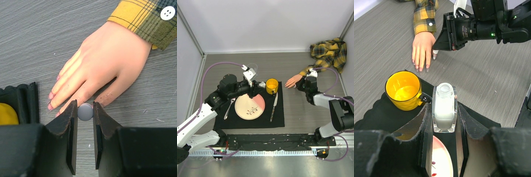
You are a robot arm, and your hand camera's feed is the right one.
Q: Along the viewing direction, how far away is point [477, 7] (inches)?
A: 12.0 in
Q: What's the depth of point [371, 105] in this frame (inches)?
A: 16.9 in
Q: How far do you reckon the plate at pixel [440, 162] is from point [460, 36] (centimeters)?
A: 33.1 cm
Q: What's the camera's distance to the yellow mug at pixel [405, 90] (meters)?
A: 0.446 m
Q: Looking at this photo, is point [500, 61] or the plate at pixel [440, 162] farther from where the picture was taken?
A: point [500, 61]
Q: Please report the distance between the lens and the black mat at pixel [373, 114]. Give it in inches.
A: 16.3 in
